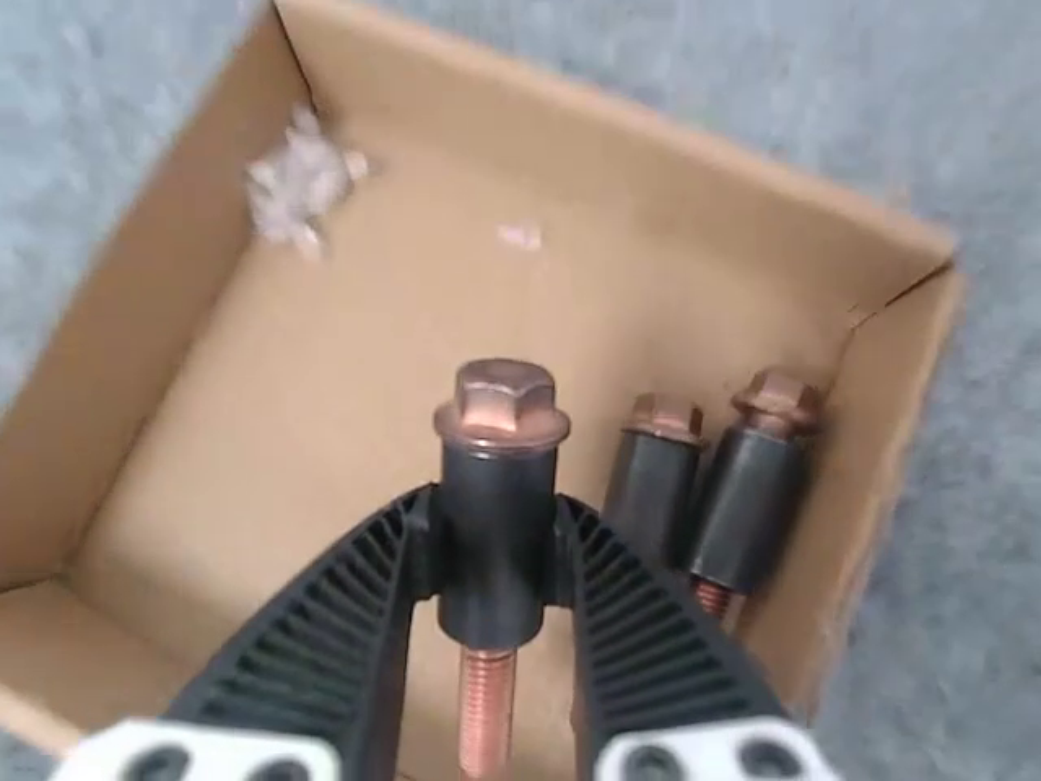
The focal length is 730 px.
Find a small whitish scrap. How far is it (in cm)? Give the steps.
Position in the image: (298, 179)
Edge pixels: (263, 238), (329, 139)
Apparent size = sqrt((329 - 263)**2 + (238 - 139)**2) = 119 px
Actual size ~ 3.6 cm
Depth = focal length * actual size / apparent size = 730 * 3.6 / 119 = 22.1 cm
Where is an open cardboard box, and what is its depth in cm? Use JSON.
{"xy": [147, 309], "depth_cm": 20.4}
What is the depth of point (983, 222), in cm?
21.7
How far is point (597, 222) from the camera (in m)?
0.22
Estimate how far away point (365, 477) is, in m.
0.21
